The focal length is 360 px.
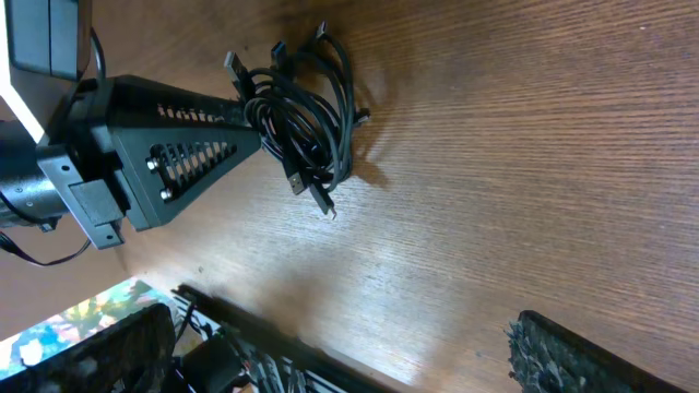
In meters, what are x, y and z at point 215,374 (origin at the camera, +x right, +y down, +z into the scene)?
(-0.158, 0.217, 0.427)

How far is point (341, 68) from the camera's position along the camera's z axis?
227 millimetres

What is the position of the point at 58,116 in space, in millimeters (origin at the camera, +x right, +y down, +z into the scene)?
(-146, -41, 178)

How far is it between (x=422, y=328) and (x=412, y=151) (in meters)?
0.140

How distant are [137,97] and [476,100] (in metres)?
0.193

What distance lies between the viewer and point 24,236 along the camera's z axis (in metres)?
0.723

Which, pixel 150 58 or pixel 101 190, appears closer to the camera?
pixel 101 190

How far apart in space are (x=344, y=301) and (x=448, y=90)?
0.690 ft

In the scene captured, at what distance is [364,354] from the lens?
33.2cm

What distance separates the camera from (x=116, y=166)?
0.181 m

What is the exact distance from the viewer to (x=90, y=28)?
0.563ft

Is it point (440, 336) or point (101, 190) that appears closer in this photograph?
point (101, 190)

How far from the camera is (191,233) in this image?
501 mm

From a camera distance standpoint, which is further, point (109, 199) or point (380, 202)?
point (380, 202)

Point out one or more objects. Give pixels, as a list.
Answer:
- cables [311, 120]

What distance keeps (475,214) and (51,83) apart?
23.6 cm

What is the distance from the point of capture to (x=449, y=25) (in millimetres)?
177

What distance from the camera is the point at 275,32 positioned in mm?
254
